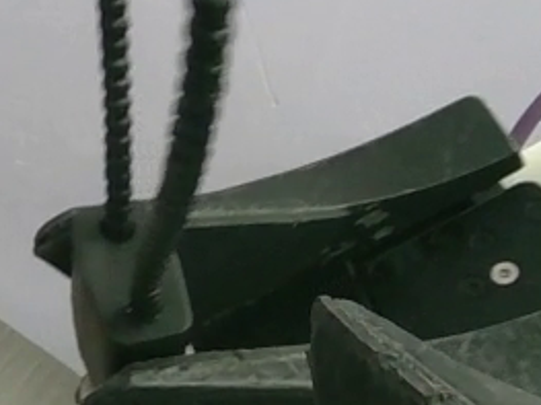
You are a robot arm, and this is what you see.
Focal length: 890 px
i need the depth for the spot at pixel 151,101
775 millimetres
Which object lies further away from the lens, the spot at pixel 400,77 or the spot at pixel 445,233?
the spot at pixel 400,77
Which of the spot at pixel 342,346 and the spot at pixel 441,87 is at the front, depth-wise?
the spot at pixel 342,346
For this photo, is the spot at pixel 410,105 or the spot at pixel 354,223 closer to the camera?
the spot at pixel 354,223
